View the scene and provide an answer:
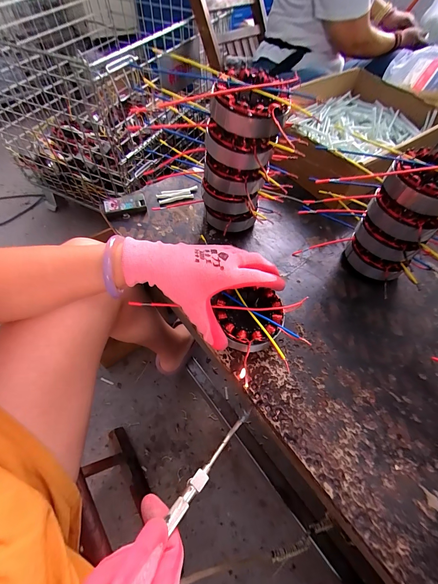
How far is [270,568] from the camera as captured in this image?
0.627 meters

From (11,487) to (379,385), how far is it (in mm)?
415

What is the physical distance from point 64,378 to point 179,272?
0.688ft

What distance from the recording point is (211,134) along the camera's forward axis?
0.312 metres

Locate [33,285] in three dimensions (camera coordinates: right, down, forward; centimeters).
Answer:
(-19.0, -0.7, 27.5)

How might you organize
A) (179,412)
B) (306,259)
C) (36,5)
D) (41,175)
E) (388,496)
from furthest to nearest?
(36,5)
(41,175)
(179,412)
(306,259)
(388,496)

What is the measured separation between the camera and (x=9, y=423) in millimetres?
310

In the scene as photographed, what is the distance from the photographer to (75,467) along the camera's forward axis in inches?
14.26

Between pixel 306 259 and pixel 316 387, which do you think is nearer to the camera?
pixel 316 387

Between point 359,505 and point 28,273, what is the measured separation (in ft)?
1.310

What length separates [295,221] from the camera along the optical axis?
1.515 feet

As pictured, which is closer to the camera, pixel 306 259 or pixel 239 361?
pixel 239 361

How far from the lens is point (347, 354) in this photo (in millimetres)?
339

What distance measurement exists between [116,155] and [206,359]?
82.5 centimetres

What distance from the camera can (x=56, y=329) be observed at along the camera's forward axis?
324 millimetres

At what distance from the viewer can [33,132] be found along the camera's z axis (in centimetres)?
100.1

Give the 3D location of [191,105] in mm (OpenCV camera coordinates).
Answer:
(-104, -700, 1010)

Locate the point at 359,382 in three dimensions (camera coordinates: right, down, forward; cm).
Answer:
(16.8, 10.9, 32.1)

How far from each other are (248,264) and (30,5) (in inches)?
79.17

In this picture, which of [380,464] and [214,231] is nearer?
[380,464]

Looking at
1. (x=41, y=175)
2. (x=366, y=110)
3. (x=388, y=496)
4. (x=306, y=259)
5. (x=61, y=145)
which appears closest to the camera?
(x=388, y=496)

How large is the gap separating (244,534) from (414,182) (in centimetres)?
82.3

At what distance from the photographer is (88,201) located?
1.127 metres
